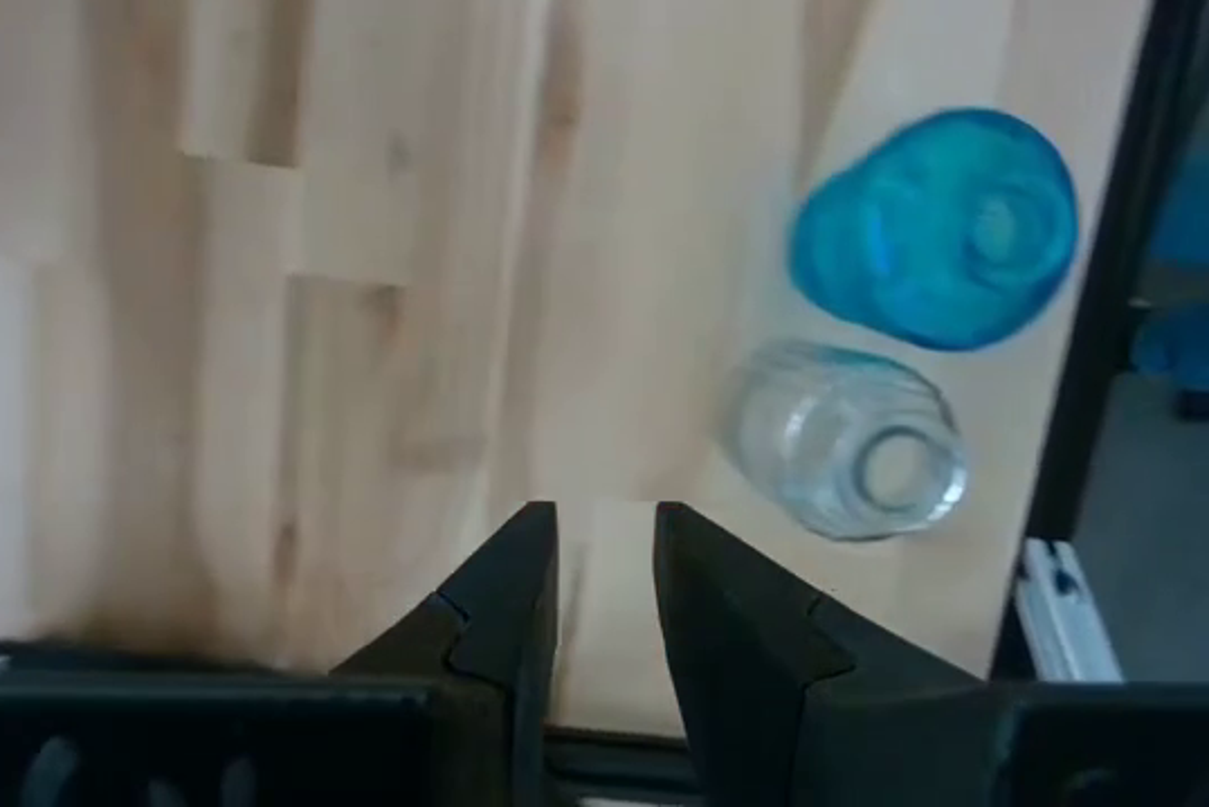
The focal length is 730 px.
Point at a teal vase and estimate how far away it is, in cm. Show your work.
Position in the image: (938, 228)
Opposite edges: (876, 147), (1007, 335)
Apparent size = sqrt((1007 - 876)**2 + (335 - 147)**2) = 229 px
Physical size ~ 6.7 cm
Depth = focal length * physical size / apparent size = 730 * 6.7 / 229 = 21.4 cm
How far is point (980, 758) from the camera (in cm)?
3.9
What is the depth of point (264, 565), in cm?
30.3
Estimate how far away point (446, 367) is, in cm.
29.2
